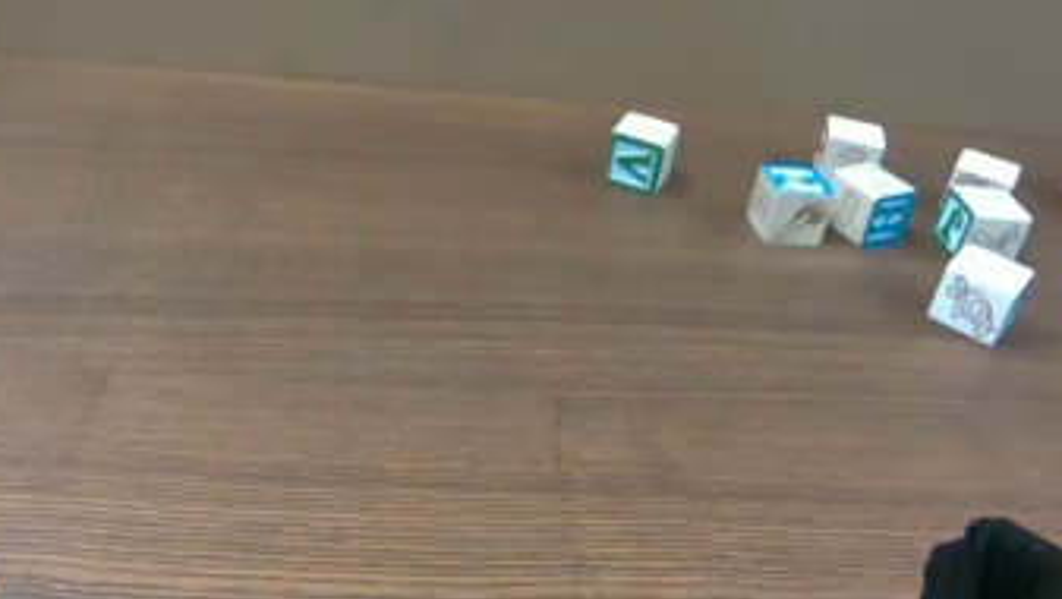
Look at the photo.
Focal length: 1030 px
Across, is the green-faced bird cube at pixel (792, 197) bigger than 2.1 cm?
yep
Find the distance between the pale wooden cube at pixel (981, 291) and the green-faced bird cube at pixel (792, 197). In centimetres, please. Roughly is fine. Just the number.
9
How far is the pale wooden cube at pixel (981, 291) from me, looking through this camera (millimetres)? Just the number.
445
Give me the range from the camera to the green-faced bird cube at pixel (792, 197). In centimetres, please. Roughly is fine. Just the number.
50
